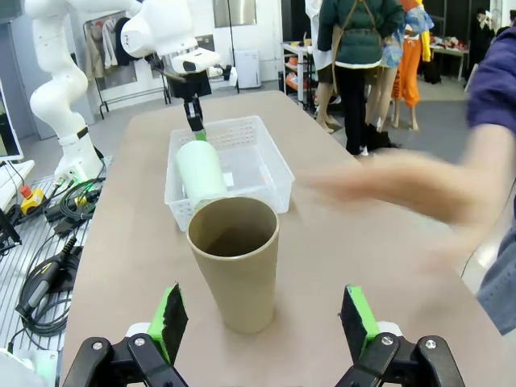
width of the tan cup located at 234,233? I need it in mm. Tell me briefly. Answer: About 73 millimeters, judging by the image.
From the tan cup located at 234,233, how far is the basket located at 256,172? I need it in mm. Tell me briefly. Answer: Approximately 322 millimeters.
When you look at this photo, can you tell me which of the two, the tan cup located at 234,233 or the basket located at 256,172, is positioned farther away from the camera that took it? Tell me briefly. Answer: The basket, by depth.
